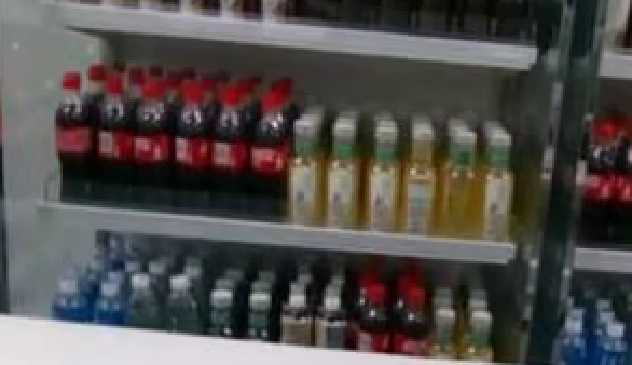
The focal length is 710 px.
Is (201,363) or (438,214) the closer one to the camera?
(201,363)

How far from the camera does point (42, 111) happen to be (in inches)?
56.79

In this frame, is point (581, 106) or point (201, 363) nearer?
point (201, 363)

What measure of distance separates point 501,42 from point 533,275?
42.4cm

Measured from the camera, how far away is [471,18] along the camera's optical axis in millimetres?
1304

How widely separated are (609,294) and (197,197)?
889 mm

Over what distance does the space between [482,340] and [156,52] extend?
3.068 feet

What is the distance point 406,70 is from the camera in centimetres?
157.4

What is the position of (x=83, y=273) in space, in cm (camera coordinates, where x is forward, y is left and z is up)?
(146.1, 45.3, -18.2)

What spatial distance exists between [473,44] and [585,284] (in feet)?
2.009

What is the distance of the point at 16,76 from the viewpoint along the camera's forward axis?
139.5 centimetres

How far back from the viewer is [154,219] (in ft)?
4.403

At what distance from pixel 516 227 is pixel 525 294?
0.435ft

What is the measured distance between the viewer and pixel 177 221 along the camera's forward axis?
1.335m

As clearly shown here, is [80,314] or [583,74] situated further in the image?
[80,314]

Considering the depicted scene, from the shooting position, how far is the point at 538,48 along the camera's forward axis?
125.9 cm

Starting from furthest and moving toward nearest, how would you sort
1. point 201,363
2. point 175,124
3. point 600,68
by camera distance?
point 175,124
point 600,68
point 201,363

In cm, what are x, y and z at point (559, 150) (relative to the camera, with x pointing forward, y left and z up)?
(117.5, -41.5, 5.5)

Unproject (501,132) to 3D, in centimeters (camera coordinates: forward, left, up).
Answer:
(133.3, -35.5, 9.4)

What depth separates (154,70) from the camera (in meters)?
1.603

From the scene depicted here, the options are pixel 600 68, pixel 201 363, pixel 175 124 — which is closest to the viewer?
pixel 201 363

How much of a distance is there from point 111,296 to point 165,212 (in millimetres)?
202

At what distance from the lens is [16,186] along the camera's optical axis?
1389 mm
